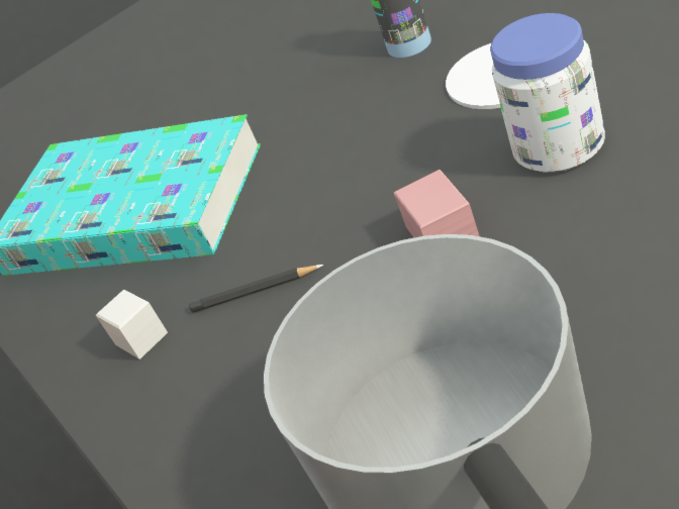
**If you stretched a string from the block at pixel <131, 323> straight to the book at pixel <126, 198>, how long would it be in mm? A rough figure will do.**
About 161 mm.

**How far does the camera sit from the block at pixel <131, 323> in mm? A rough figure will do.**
740 mm.

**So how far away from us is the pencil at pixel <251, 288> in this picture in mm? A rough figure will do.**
The depth is 765 mm.

